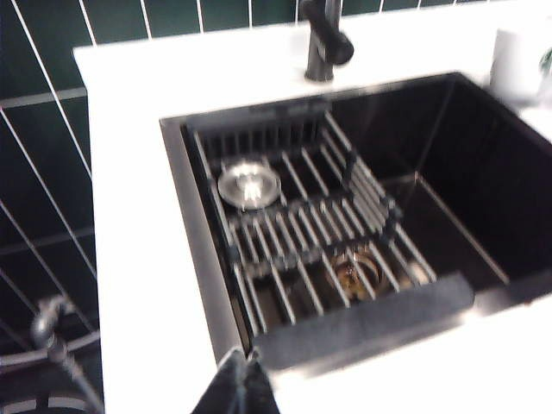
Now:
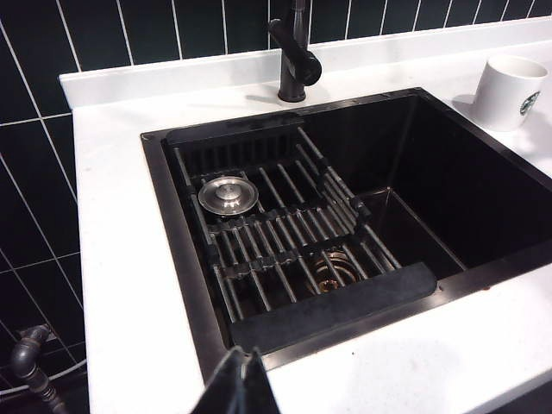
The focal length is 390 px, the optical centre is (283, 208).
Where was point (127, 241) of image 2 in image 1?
[144, 237]
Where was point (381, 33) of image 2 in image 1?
[419, 5]
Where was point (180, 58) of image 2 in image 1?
[201, 31]
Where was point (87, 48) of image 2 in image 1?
[102, 17]
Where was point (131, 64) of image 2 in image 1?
[149, 37]
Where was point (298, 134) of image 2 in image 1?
[325, 121]
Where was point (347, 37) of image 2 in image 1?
[381, 9]
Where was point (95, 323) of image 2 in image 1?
[111, 327]
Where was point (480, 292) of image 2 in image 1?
[521, 307]
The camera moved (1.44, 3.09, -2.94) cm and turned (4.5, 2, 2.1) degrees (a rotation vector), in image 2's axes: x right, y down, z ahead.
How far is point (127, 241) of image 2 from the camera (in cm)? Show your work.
In image 1: (144, 237)
Lens distortion: small
Corrected for the turn = (144, 237) rotated by (-4.5, -2, -2.1) degrees = (129, 274)
Disparity in y = 274 - 241 = 33 px
Pixels from centre = 274 - 208 = 66 px
Depth = (focal length * move down - pixels from centre * move ahead) / disparity = (390 * 3.09 - 66 * (-2.94)) / 33 = (1205.1 - (-194.04)) / 33 = 1399.14 / 33 = 42.4 cm
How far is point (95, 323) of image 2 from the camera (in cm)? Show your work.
In image 1: (111, 327)
Lens distortion: small
Corrected for the turn = (111, 327) rotated by (-4.5, -2, -2.1) degrees = (95, 371)
Disparity in y = 371 - 323 = 48 px
Pixels from centre = 371 - 208 = 163 px
Depth = (focal length * move down - pixels from centre * move ahead) / disparity = (390 * 3.09 - 163 * (-2.94)) / 48 = (1205.1 - (-479.22)) / 48 = 1684.32 / 48 = 35.1 cm
